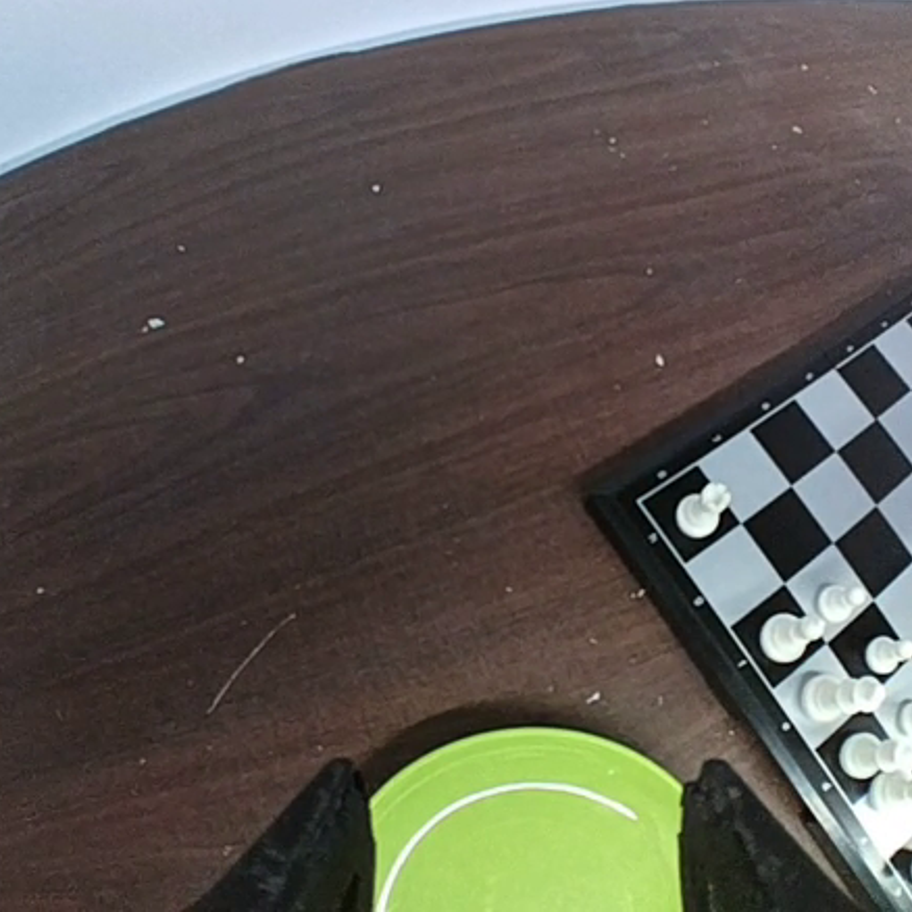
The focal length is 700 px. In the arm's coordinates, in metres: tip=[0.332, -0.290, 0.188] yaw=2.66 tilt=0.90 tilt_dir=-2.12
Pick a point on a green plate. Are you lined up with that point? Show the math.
Green plate: at (523, 819)
Where the gripper would land if it went straight down: (485, 774)
Error right in the picture ≈ 0.015 m
Error up in the picture ≈ -0.017 m
Picture right, in the arm's axes = (cos(yaw), sin(yaw)) = (cos(2.66), sin(2.66)) = (-0.886, 0.463)
Picture up, in the arm's axes = (-sin(yaw), cos(yaw)) = (-0.463, -0.886)
Move = error right × picture right + error up × picture up = 0.015 × (-0.886, 0.463) + (-0.017) × (-0.463, -0.886) = (-0.005, 0.022) m
Target = tip + move = (0.332, -0.290) + (-0.005, 0.022) = (0.327, -0.268) m
Distance to move = √((-0.005)² + 0.022²) = 0.023 m
Lined up (within 0.02 m)? 0.023 ≥ 0.02, so no
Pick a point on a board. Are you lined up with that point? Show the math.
Board: at (869, 473)
Where the gripper would land if it went straight down: (485, 774)
Error right in the picture ≈ 0.173 m
Error up in the picture ≈ 0.124 m
Picture right, in the arm's axes = (cos(yaw), sin(yaw)) = (cos(2.66), sin(2.66)) = (-0.886, 0.463)
Picture up, in the arm's axes = (-sin(yaw), cos(yaw)) = (-0.463, -0.886)
Move = error right × picture right + error up × picture up = 0.173 × (-0.886, 0.463) + 0.124 × (-0.463, -0.886) = (-0.211, -0.030) m
Target = tip + move = (0.332, -0.290) + (-0.211, -0.030) = (0.121, -0.320) m
Distance to move = √((-0.211)² + (-0.030)²) = 0.213 m
Lined up (within 0.02 m)? 0.213 ≥ 0.02, so no
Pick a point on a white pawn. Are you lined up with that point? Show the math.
White pawn: at (786, 636)
Where the gripper would land if it went straight down: (485, 774)
Error right in the picture ≈ 0.115 m
Error up in the picture ≈ 0.050 m
Picture right, in the arm's axes = (cos(yaw), sin(yaw)) = (cos(2.66), sin(2.66)) = (-0.886, 0.463)
Picture up, in the arm's axes = (-sin(yaw), cos(yaw)) = (-0.463, -0.886)
Move = error right × picture right + error up × picture up = 0.115 × (-0.886, 0.463) + 0.050 × (-0.463, -0.886) = (-0.125, 0.009) m
Target = tip + move = (0.332, -0.290) + (-0.125, 0.009) = (0.207, -0.281) m
Distance to move = √((-0.125)² + 0.009²) = 0.125 m
Lined up (within 0.02 m)? 0.125 ≥ 0.02, so no
